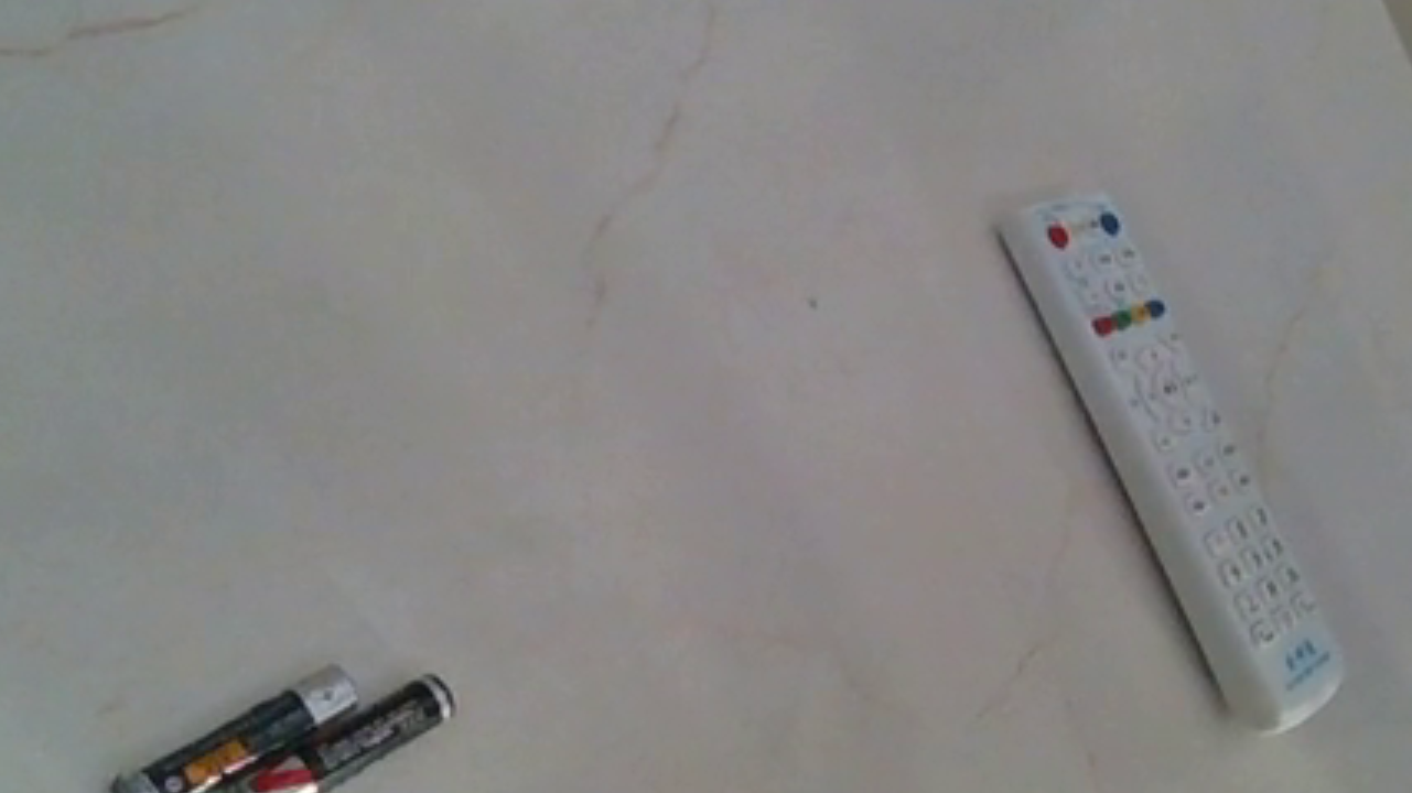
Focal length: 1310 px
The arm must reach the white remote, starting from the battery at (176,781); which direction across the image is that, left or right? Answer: right
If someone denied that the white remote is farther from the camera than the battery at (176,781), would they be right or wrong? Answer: wrong
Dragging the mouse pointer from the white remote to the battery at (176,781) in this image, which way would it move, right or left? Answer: left
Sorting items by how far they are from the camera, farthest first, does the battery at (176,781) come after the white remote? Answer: yes
